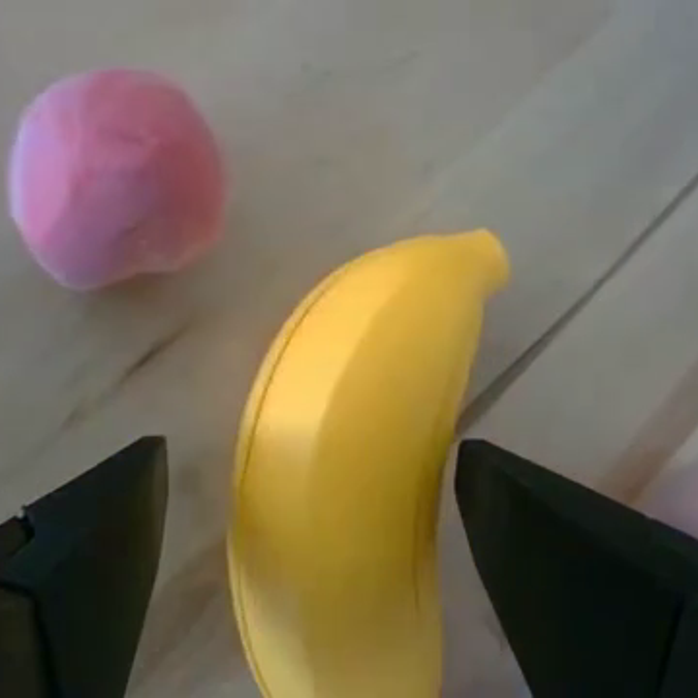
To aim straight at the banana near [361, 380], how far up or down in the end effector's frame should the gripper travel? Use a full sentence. In the wrist view, the vertical jog that puts the tool tip in line with the banana is 0.019 metres up.
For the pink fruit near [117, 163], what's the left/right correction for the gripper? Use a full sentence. To line the gripper up with the pink fruit near [117, 163], it needs to move 0.030 metres to the left.
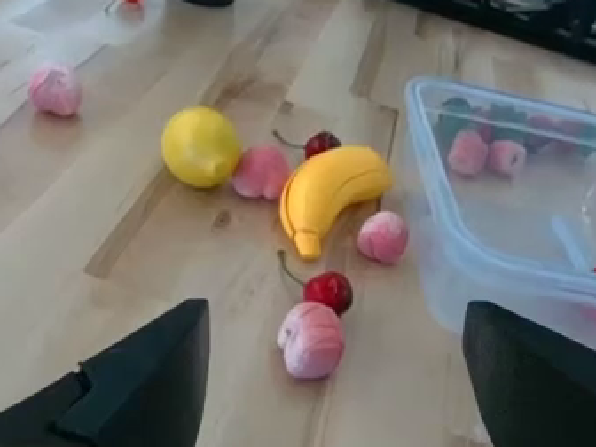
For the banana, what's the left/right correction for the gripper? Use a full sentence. To line the gripper up with the banana, it needs to move 0.027 metres to the right.
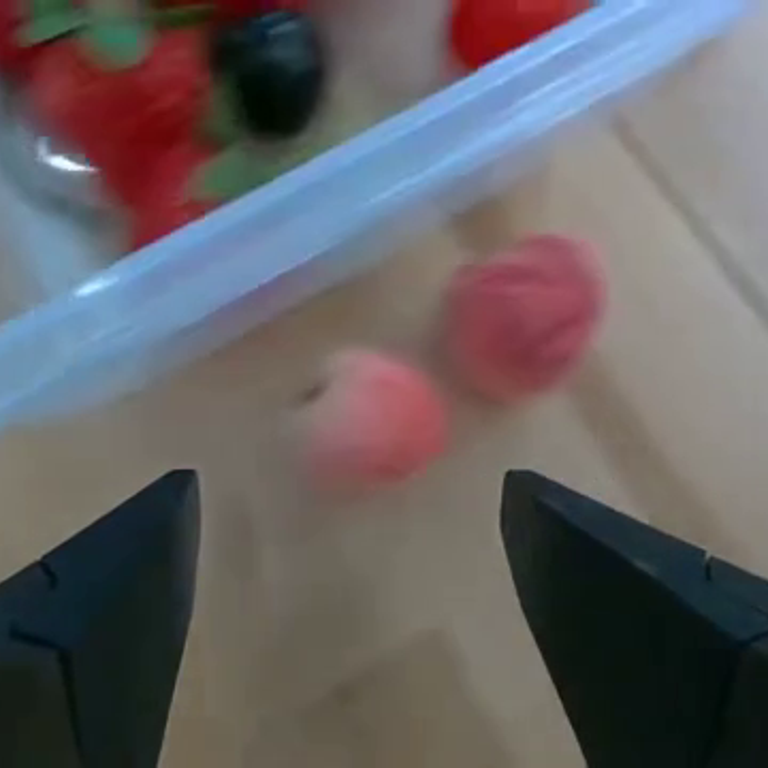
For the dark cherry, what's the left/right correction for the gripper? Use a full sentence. To line the gripper up with the dark cherry, it needs to move 0.017 metres to the left.
